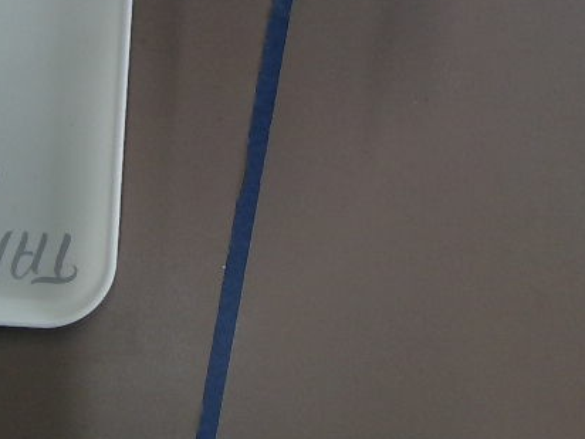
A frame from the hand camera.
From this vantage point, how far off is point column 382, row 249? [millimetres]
343 mm

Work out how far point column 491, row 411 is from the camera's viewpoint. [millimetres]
372 mm

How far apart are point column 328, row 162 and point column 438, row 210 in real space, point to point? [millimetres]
62 mm

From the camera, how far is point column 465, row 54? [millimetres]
328 mm

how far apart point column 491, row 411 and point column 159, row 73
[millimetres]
251 mm

